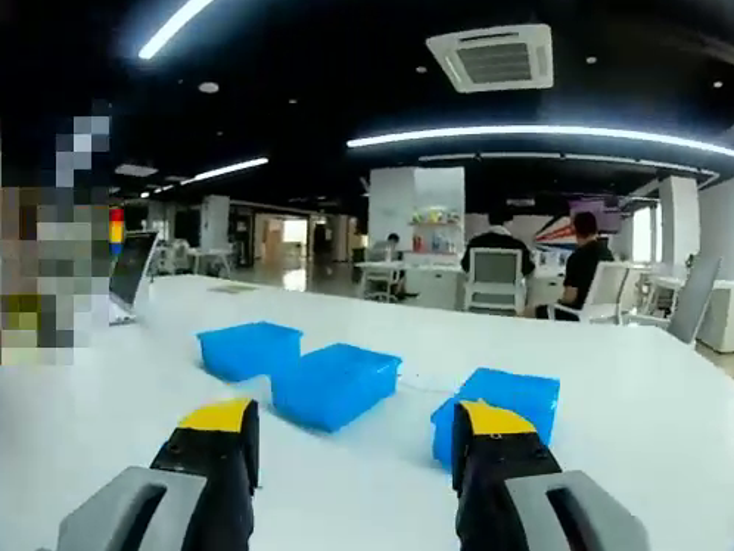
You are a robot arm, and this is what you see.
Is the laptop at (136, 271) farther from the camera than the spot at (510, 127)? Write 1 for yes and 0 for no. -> 0
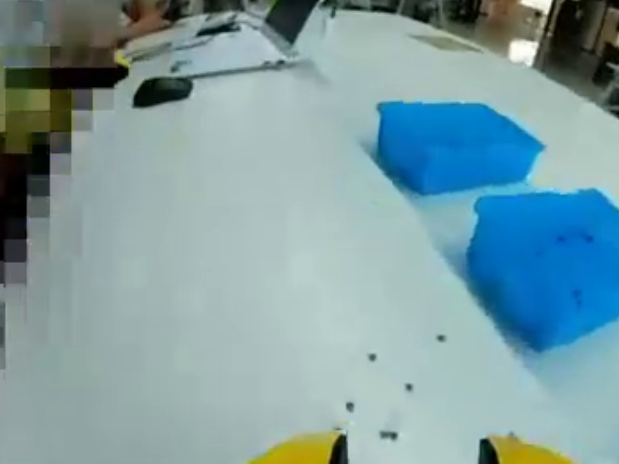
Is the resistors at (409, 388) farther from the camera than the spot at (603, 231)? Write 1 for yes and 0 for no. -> 0
